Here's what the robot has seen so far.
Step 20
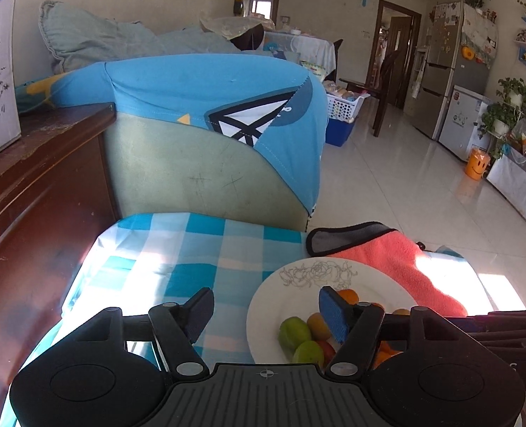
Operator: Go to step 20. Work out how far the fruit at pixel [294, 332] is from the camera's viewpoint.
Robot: The distance between the camera and the fruit at pixel [294, 332] comes out to 0.220 metres.
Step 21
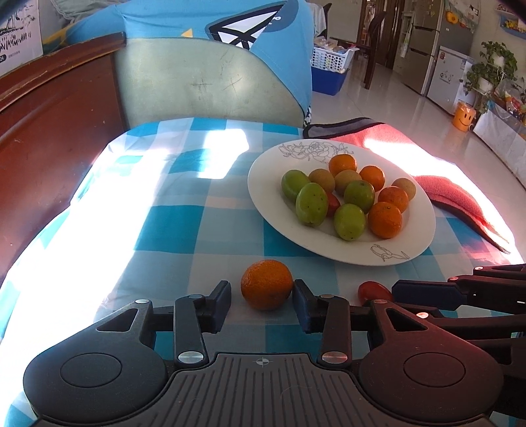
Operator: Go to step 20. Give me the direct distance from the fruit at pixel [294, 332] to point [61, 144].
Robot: The real-world distance between the fruit at pixel [294, 332] and point [61, 144] is approximately 0.300 metres.
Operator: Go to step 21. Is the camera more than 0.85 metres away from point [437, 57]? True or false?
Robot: True
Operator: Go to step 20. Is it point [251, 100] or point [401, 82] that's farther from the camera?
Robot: Between point [251, 100] and point [401, 82], the greater distance from the camera belongs to point [401, 82].
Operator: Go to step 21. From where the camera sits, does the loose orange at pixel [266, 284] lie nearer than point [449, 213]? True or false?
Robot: True
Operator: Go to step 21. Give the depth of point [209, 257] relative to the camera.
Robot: The photo places point [209, 257] at a depth of 0.190 metres.
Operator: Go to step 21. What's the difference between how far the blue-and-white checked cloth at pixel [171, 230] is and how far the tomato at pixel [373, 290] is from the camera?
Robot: The range offset of the blue-and-white checked cloth at pixel [171, 230] beyond the tomato at pixel [373, 290] is 0.050 metres.
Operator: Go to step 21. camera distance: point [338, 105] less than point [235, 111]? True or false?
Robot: False
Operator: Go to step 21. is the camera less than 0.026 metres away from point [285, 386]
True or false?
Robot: False
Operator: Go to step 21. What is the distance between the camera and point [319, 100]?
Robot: Point [319, 100] appears at a camera distance of 1.442 metres.
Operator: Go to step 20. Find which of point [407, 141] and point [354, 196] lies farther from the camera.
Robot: Of point [407, 141] and point [354, 196], the more remote from the camera is point [407, 141].
